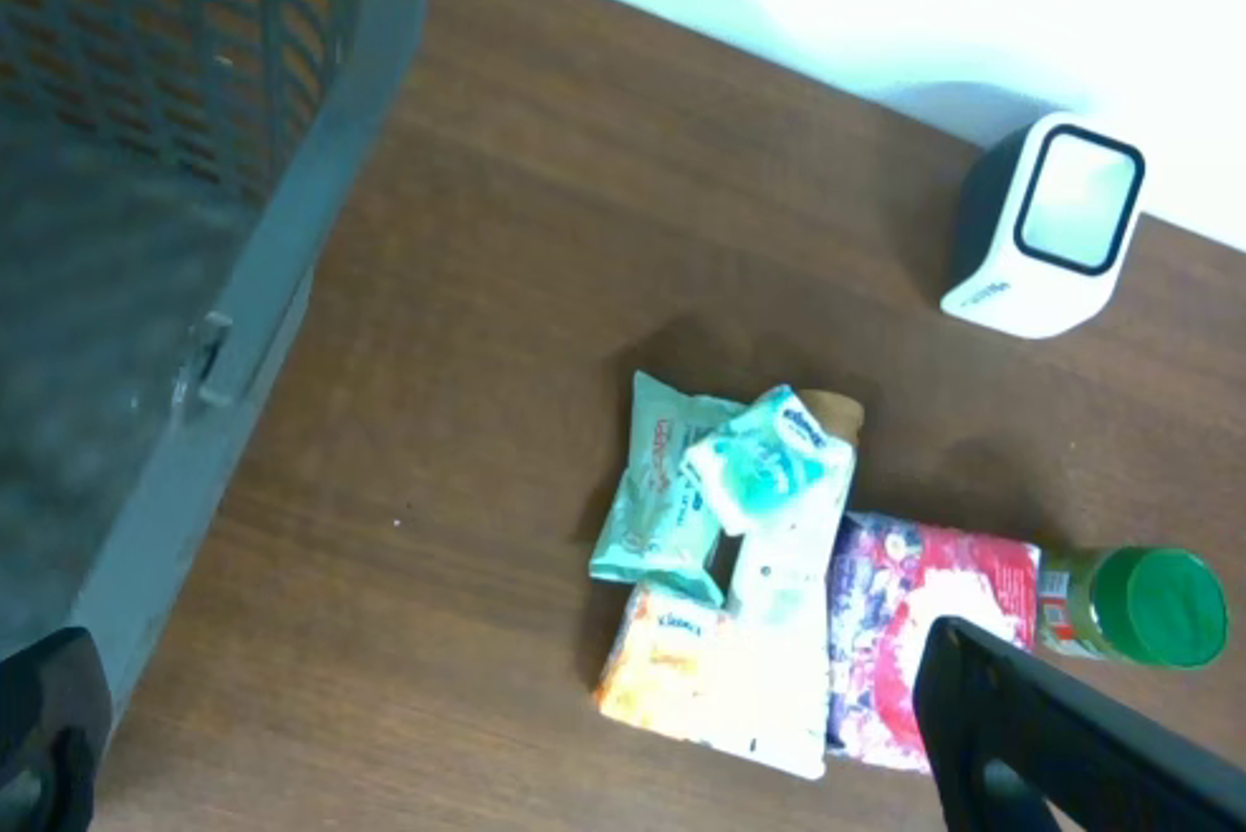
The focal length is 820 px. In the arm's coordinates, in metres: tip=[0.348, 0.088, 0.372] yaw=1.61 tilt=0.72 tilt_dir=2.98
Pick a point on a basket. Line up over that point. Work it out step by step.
Basket: pixel (13, 302)
Going straight down, the gripper lands at: (393, 601)
Gap right in the image ≈ -0.208 m
Gap up in the image ≈ 0.152 m
Image right, in the arm's axes = (cos(yaw), sin(yaw)) = (cos(1.61), sin(1.61)) = (-0.039, 0.999)
Image up, in the arm's axes = (-sin(yaw), cos(yaw)) = (-0.999, -0.039)
Move = gap right · image right + gap up · image up = -0.208 · (-0.039, 0.999) + 0.152 · (-0.999, -0.039) = (-0.144, -0.214) m
Target = tip + move = (0.348, 0.088) + (-0.144, -0.214) = (0.204, -0.126) m
Distance to move = √((-0.144)² + (-0.214)²) = 0.258 m
Lined up before the move (within 0.02 m)? 0.258 ≥ 0.02, so no
